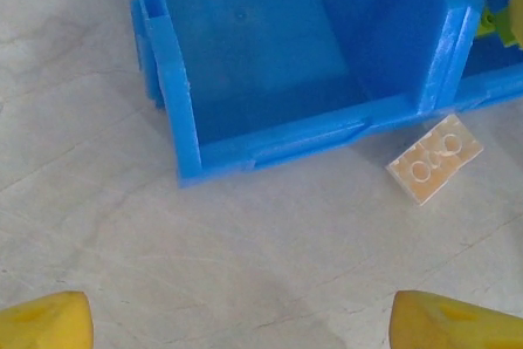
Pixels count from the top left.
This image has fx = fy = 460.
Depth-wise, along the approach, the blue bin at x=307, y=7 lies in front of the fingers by 28 cm.
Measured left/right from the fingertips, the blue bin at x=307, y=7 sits 5 cm to the right.
